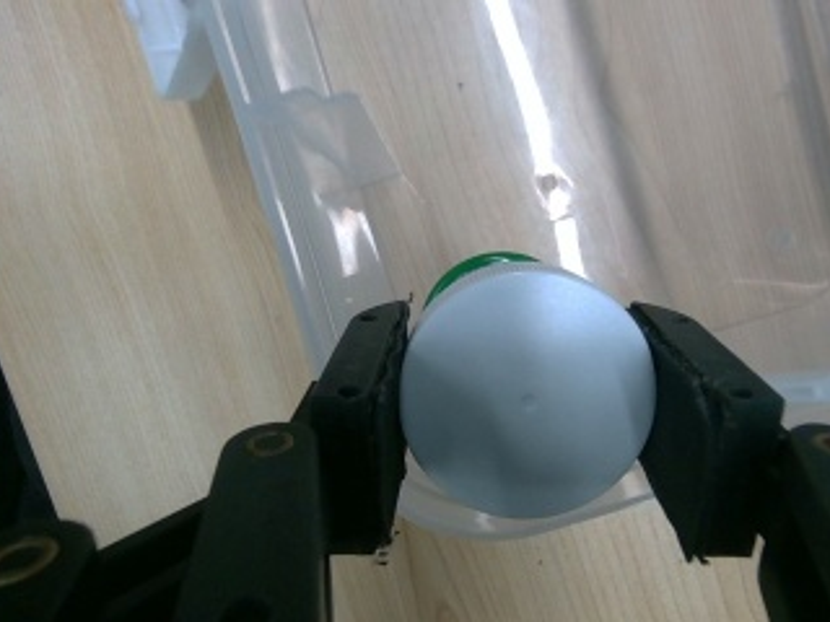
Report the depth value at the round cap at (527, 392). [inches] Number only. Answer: 3.3
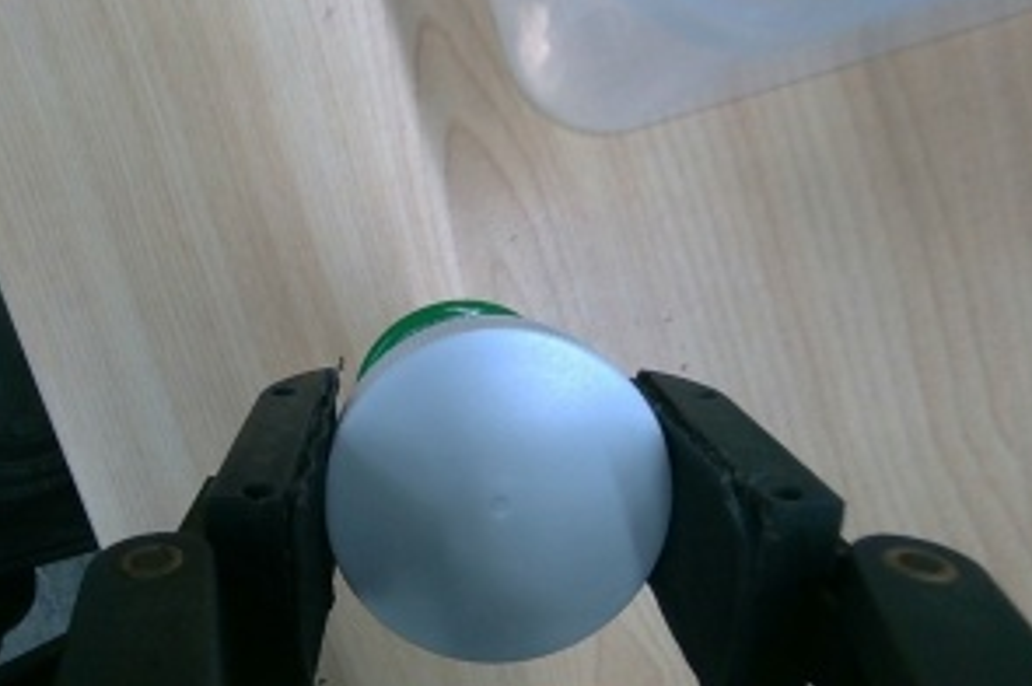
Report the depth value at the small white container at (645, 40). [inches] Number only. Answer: 8.2
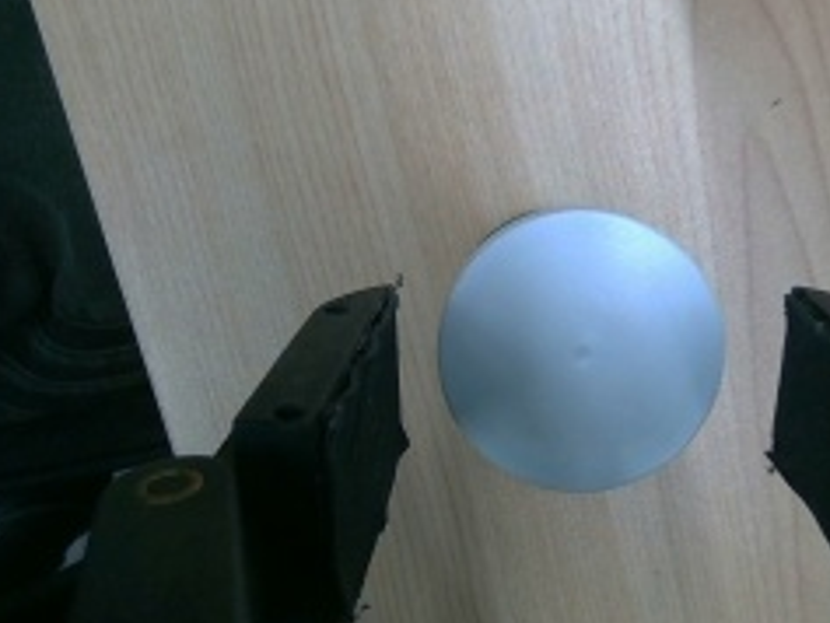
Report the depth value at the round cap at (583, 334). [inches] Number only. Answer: 4.2
